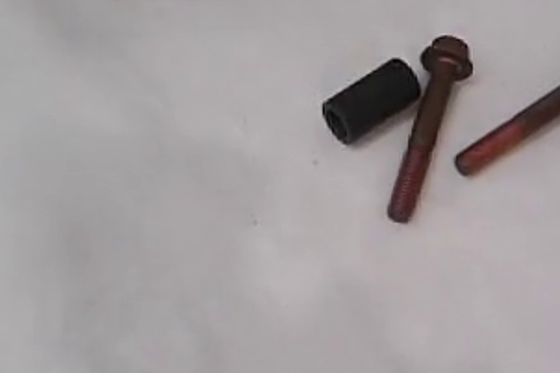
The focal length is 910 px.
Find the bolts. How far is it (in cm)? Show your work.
Pixel: (421, 128)
Opposite edges: (413, 214), (452, 38)
Apparent span = √((452 − 413)² + (214 − 38)²) = 180 px
Real span ≈ 6.4 cm
Depth = focal length × real span ÷ apparent span = 910 × 6.4 ÷ 180 = 32.4 cm
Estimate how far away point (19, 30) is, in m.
0.323
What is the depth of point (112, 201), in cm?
30.2
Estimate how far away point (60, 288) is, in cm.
28.9
